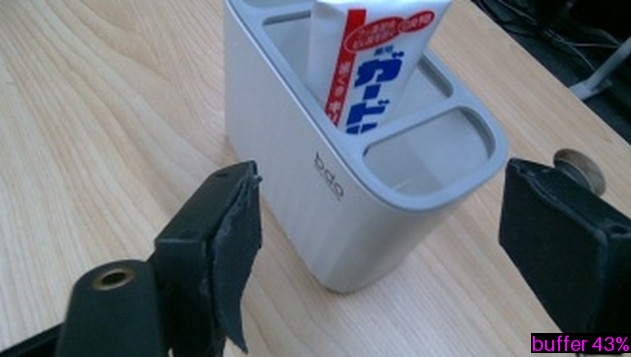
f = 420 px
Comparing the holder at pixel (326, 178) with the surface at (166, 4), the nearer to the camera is the holder at pixel (326, 178).
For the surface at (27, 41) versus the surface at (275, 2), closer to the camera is the surface at (275, 2).
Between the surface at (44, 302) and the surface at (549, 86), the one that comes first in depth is the surface at (44, 302).
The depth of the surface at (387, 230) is 0.17 m.
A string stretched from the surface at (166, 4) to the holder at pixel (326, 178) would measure 0.26 m.
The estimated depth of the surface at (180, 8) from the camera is 0.34 m.
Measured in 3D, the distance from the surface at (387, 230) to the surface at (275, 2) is 0.14 m.
